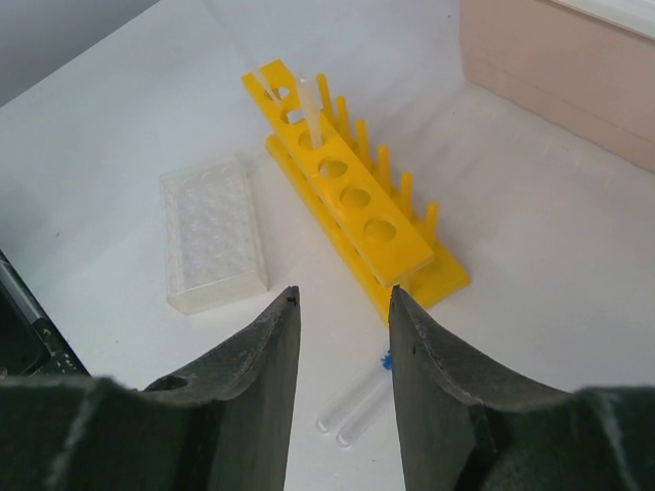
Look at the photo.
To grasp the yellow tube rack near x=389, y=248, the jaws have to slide right.
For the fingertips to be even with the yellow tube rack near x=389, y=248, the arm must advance 9.7 cm.
